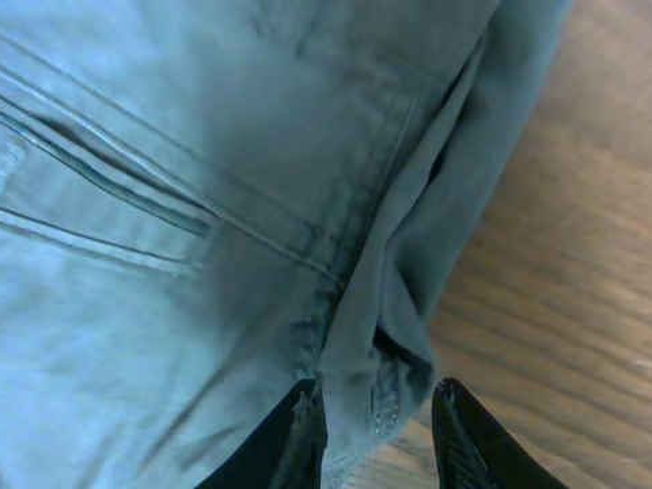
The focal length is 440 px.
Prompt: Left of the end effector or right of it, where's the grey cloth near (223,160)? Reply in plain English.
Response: Left, as far as I can tell.

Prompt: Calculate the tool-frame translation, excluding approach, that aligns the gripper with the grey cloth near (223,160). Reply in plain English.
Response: Go 0.053 m to the left and 0.031 m up.

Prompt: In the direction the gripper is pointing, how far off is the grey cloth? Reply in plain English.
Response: 0.080 m in the pointing direction.

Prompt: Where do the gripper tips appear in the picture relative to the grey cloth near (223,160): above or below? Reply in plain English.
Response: In the picture, the gripper tips are below the grey cloth near (223,160).

